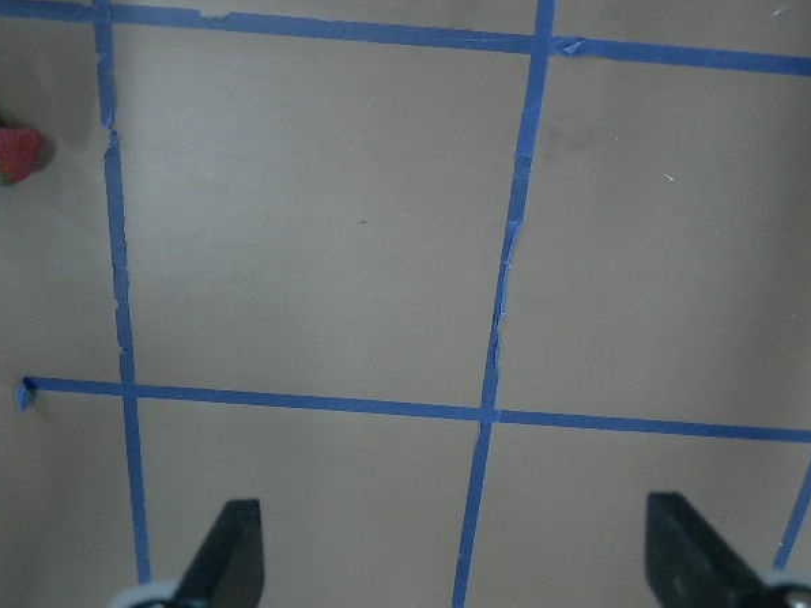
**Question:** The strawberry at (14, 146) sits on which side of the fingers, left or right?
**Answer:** Left

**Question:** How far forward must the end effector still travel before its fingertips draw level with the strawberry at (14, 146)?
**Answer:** 20.3 cm

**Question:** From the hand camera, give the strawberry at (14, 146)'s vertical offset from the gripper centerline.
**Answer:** Up 11.4 cm

